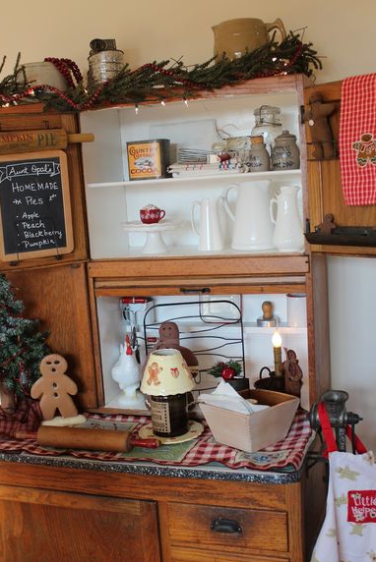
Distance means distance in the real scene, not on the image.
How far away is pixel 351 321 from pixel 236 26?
0.98m

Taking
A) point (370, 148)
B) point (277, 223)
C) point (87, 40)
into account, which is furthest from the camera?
point (87, 40)

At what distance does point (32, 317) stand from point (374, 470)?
3.71ft

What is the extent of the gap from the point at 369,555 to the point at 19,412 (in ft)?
3.58

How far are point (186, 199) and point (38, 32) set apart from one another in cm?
83

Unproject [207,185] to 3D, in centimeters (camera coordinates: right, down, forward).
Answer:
(6, -31, 223)

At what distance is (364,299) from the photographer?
2179 mm

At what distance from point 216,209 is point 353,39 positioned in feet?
2.20

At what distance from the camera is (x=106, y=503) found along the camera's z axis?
1838 millimetres

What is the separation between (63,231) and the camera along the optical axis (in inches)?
80.0

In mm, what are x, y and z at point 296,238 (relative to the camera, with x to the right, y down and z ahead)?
(310, -122, 1943)

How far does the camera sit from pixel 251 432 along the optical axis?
1731 mm

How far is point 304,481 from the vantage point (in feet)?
5.69

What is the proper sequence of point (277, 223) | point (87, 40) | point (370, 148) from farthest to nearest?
point (87, 40)
point (277, 223)
point (370, 148)

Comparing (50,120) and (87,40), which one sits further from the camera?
(87,40)

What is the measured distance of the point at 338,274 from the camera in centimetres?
219

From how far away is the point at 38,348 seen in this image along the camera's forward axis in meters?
2.12

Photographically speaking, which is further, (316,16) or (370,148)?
(316,16)

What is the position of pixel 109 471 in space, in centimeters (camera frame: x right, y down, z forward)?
(-21, 51, 181)

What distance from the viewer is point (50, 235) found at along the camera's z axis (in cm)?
201

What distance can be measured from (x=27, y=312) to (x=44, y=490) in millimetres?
568

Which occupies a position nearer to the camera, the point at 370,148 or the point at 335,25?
the point at 370,148

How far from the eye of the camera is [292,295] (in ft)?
6.77
